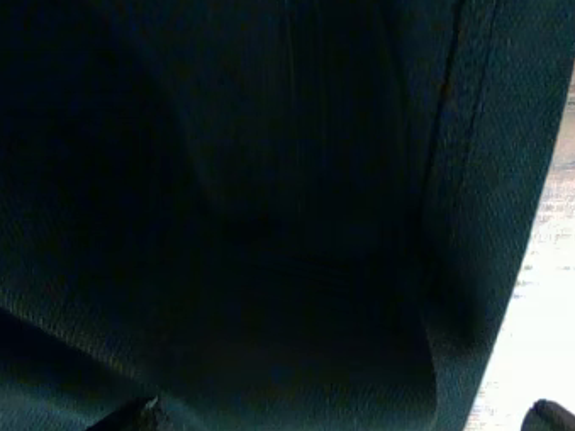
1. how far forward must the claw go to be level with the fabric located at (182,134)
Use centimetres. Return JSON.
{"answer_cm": 2.3}
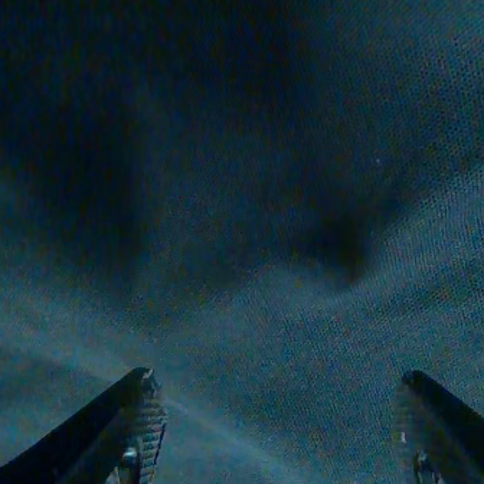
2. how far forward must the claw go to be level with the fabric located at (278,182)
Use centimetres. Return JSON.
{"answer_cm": 3.7}
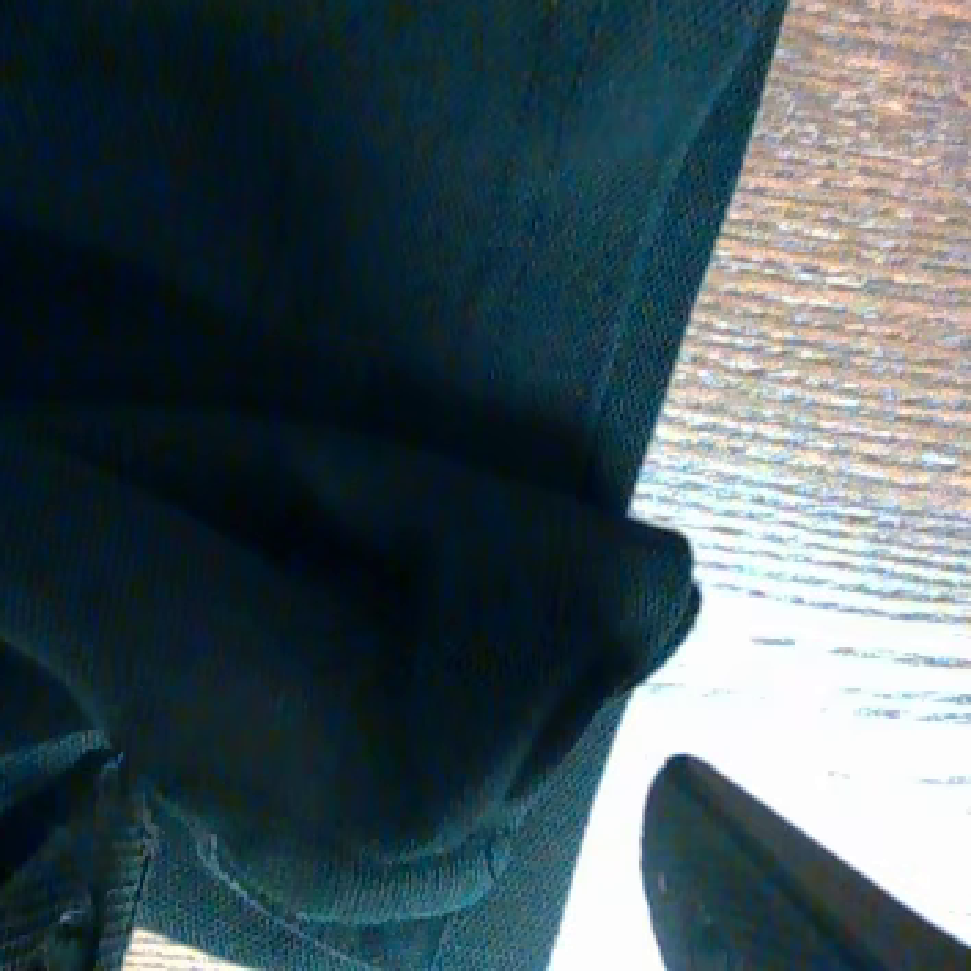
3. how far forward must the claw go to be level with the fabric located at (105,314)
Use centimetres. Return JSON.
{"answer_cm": 3.8}
